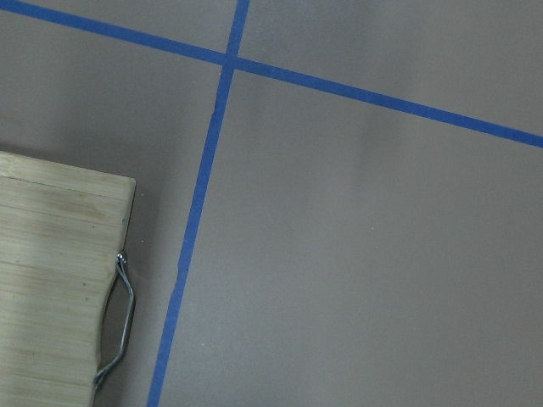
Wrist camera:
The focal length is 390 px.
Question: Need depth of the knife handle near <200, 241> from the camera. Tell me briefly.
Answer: This photo doesn't show any knife handle.

